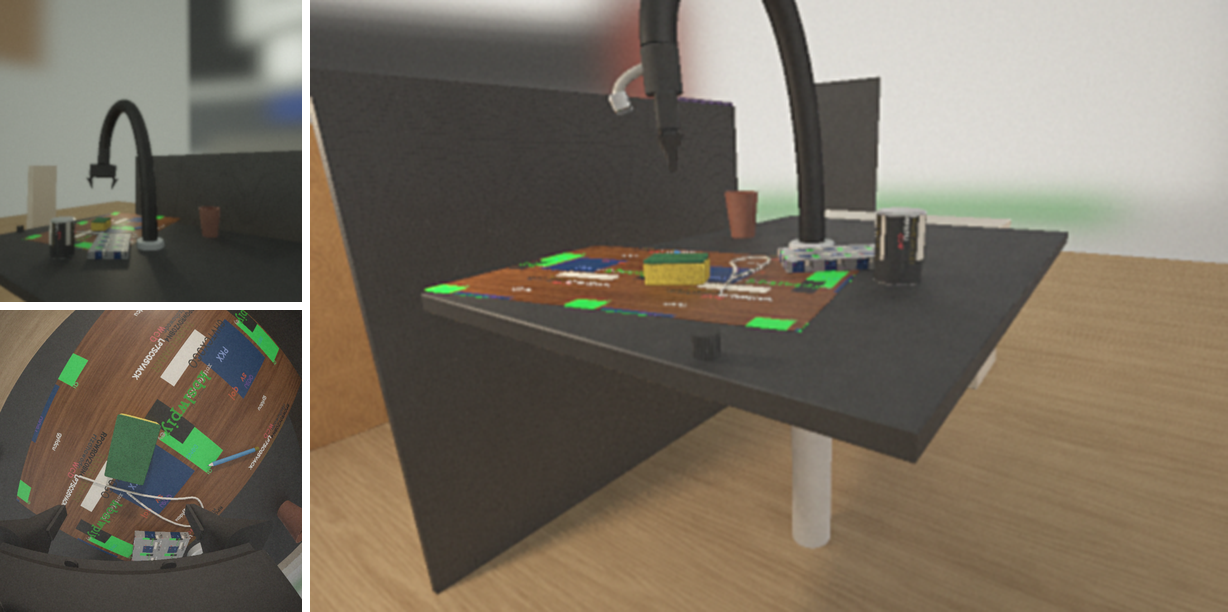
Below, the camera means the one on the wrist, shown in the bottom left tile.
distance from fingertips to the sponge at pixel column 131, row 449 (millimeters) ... 130
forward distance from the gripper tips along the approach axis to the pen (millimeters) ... 155
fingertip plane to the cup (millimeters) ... 84
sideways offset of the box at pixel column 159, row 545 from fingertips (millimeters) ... 61 to the right
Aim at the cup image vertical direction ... down
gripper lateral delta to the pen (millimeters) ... 189 to the right
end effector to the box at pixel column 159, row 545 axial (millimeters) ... 153
